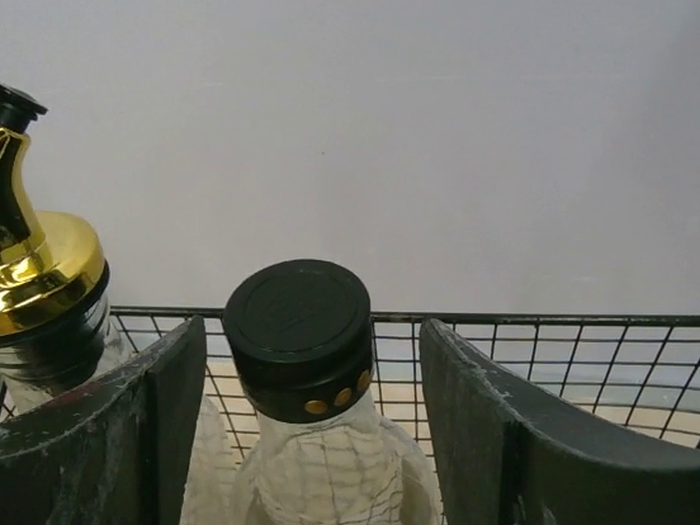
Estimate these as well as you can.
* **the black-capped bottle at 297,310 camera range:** 11.4 centimeters
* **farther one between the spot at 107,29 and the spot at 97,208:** The spot at 97,208
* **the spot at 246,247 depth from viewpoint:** 43.8 centimeters
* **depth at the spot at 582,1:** 29.2 centimeters
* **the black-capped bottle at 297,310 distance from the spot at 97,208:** 38.3 centimeters
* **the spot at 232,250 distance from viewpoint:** 44.3 centimeters
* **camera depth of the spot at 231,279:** 46.5 centimeters
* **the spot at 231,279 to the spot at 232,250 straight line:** 3.3 centimeters
